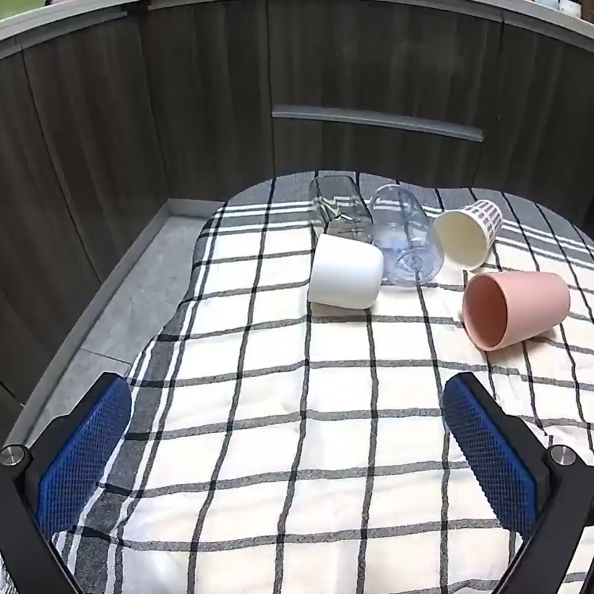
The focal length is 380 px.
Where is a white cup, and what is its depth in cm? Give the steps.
Location: (347, 268)
Opposite edges: (312, 266), (380, 279)
Size in pixels = sqrt((380 - 312)^2 + (279 - 266)^2) = 69 px
Actual size: about 6.3 cm
Distance = focal length * actual size / size in pixels = 380 * 6.3 / 69 = 34.7 cm
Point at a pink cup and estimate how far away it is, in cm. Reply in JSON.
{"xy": [498, 318], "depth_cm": 32.8}
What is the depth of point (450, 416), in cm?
9.9
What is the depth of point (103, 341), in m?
0.921
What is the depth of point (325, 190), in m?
0.539
